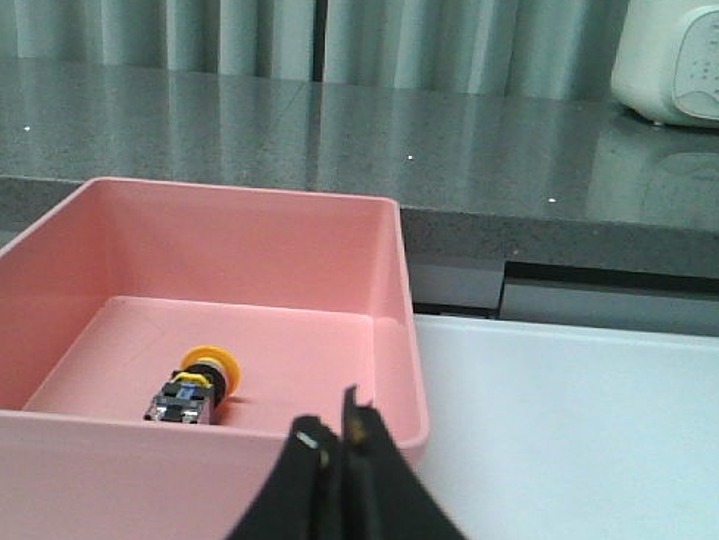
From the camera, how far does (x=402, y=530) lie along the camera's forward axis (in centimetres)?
7.8

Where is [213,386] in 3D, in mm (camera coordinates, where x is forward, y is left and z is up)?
(435, 88, -70)

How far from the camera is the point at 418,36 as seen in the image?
1.132 metres

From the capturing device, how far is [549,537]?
39.4 cm

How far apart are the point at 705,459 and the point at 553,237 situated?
7.92 inches

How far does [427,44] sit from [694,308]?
2.201 ft

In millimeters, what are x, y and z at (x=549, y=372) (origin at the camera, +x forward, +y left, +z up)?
(552, -142, -77)

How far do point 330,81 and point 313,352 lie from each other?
0.719m

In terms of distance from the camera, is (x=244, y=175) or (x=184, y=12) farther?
(x=184, y=12)

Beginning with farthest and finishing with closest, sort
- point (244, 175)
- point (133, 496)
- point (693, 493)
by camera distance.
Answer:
1. point (244, 175)
2. point (693, 493)
3. point (133, 496)

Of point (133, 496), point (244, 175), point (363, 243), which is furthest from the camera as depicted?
point (244, 175)

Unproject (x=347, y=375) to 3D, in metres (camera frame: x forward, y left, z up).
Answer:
(0.516, 0.008, -0.076)

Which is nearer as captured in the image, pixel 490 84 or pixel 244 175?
pixel 244 175

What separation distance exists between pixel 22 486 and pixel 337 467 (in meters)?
0.249

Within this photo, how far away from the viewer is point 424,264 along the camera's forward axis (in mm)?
616

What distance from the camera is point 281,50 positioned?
1.147 meters

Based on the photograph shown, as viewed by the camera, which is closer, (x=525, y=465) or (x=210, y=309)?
(x=525, y=465)

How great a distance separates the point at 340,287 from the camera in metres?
0.592

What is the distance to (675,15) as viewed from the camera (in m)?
0.931

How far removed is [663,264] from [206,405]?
1.294 ft

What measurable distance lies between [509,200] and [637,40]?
504 mm

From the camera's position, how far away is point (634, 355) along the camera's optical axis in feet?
1.933

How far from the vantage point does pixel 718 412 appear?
0.523 metres
